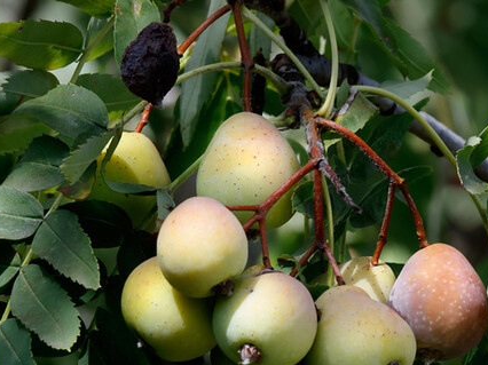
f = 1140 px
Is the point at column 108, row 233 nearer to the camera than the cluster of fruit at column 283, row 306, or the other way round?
The cluster of fruit at column 283, row 306 is the nearer one.

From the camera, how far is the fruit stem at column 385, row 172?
It's about 30.5 cm away.

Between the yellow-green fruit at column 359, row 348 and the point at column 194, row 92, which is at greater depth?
I'd go with the point at column 194, row 92.

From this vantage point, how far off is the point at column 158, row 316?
Maybe 28.0 cm.

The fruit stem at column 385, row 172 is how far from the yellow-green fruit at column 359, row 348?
~5.7 cm

